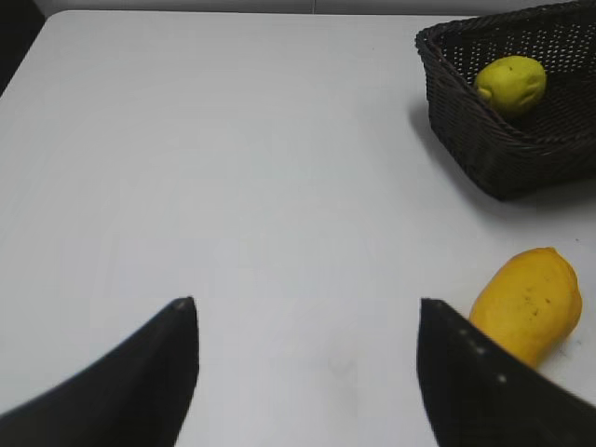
Length of the straight line joining the mango at pixel 528,304 and the basket at pixel 466,140? Roughly is fine. Write numbers in words.
Answer:
seven inches
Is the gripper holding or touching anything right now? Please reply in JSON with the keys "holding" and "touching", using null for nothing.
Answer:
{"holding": null, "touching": null}
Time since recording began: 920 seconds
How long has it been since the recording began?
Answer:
It has been 920 seconds since the recording began.
Is the mango at pixel 528,304 less than 20 inches from the camera? (yes/no)
Answer:
yes
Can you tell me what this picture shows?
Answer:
A dark woven basket with a yellow, rounded item inside sits on a white surface, with an orange-yellow, mango-like item nearby and two blurry dark gripper fingers at the bottom edge.
Report the depth value at the basket at pixel 466,140. Roughly is fine. Write numbers in words.
Answer:
seventeen inches
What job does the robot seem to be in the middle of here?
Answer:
It seems to be moving pieces of fruit into or out of a basket.
